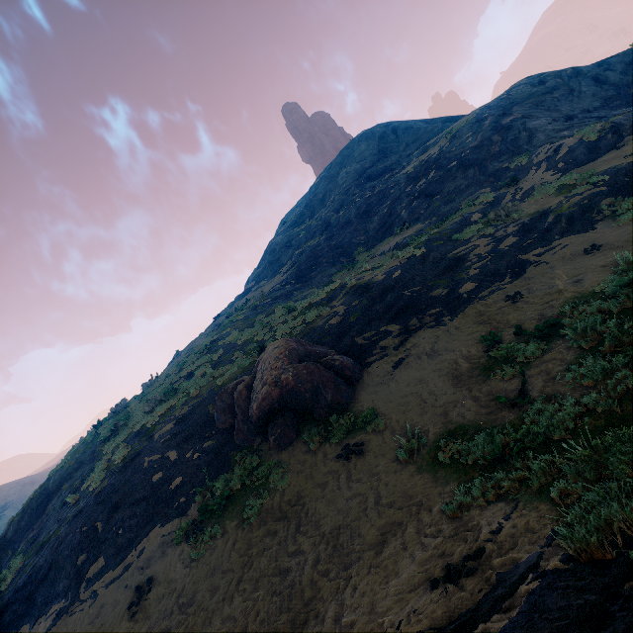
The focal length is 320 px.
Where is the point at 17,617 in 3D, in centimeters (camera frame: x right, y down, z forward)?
(-998, 1004, 1055)

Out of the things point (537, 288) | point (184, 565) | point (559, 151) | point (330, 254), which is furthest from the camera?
point (330, 254)

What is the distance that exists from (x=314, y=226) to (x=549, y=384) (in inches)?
1262

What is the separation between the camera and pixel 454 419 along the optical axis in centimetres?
632

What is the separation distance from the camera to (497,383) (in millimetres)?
6504

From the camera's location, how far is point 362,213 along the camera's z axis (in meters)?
29.0

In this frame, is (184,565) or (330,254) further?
(330,254)

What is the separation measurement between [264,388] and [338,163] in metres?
43.8

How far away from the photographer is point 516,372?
20.9 ft

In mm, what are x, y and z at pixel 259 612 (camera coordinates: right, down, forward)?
(-875, 4555, 4867)

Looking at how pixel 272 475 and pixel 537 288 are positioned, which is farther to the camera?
pixel 537 288

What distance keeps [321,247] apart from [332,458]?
23815mm

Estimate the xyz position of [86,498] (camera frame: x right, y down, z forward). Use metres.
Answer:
(-9.22, 7.32, 12.70)

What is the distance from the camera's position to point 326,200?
1559 inches

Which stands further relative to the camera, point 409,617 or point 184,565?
point 184,565

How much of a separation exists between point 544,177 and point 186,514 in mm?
20815

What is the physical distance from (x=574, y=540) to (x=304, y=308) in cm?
1608

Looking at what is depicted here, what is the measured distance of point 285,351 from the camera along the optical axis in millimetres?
10992

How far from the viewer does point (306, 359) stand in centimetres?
1127

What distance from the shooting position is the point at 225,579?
249 inches

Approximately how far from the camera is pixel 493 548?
2957 millimetres

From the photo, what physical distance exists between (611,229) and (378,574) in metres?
12.2

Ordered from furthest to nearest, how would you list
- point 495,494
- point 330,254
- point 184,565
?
1. point 330,254
2. point 184,565
3. point 495,494
